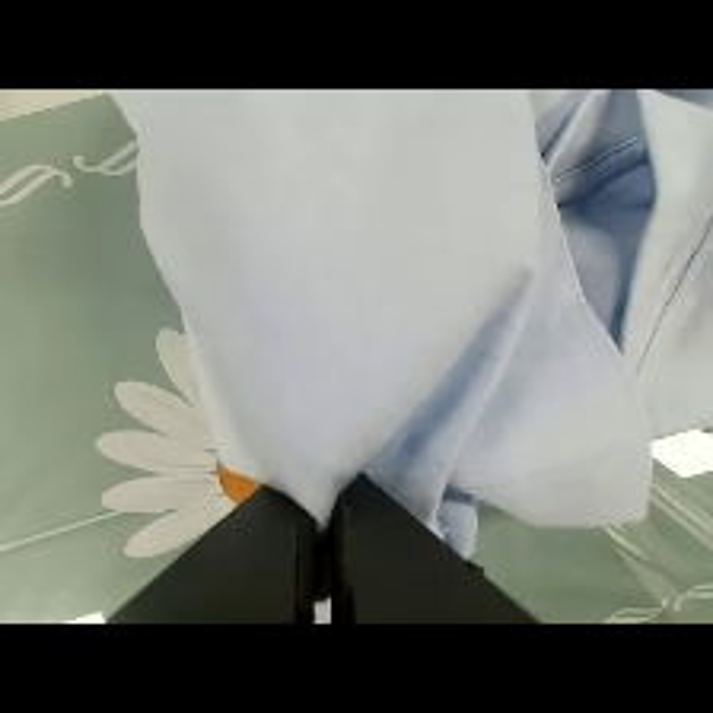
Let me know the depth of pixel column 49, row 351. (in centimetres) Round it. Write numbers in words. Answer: twenty-five centimetres
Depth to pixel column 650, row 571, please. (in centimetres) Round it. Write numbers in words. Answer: thirty-two centimetres
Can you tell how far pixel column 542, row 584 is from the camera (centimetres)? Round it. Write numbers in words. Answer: thirty-two centimetres
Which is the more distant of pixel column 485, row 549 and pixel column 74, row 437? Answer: pixel column 485, row 549
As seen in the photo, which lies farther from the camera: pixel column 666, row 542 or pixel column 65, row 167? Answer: pixel column 666, row 542
